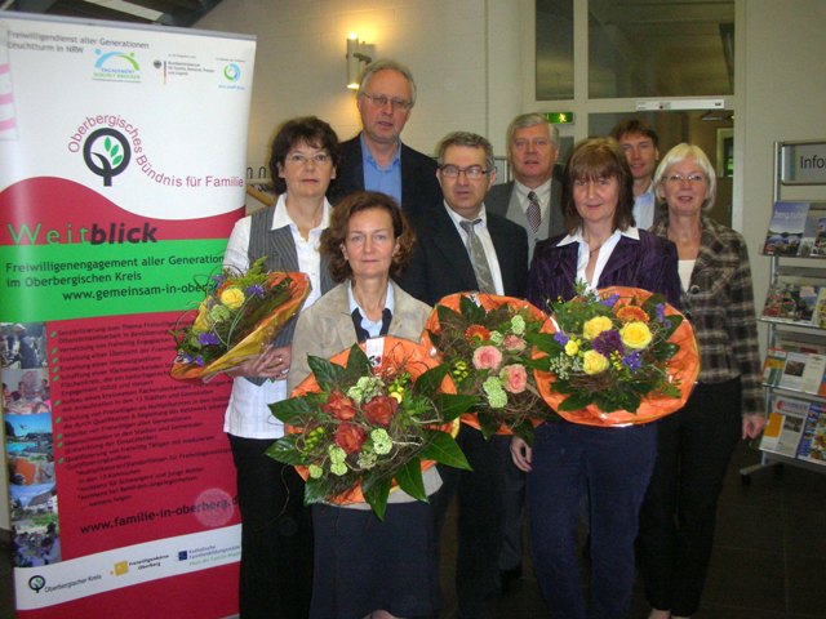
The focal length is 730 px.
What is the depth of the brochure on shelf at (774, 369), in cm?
490.6
